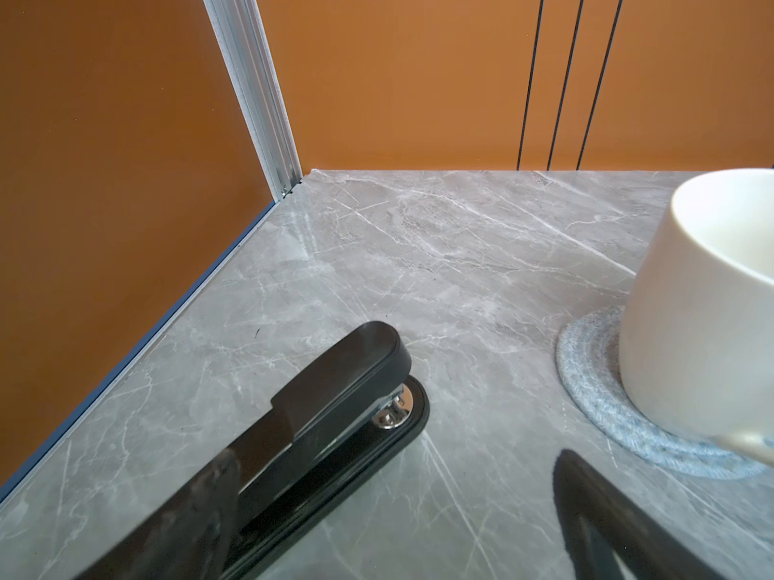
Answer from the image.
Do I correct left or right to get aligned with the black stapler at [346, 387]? left
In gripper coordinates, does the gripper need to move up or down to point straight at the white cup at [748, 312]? up
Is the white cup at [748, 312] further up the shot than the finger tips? yes
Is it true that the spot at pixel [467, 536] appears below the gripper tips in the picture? yes
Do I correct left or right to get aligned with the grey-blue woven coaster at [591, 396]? right
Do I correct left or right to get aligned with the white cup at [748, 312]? right
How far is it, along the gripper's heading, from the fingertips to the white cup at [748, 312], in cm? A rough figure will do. approximately 3 cm
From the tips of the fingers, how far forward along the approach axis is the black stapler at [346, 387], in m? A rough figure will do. approximately 0.05 m
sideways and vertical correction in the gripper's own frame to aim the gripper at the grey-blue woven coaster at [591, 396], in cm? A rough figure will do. right 11 cm / down 5 cm
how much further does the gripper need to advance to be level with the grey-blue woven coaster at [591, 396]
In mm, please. approximately 77 mm
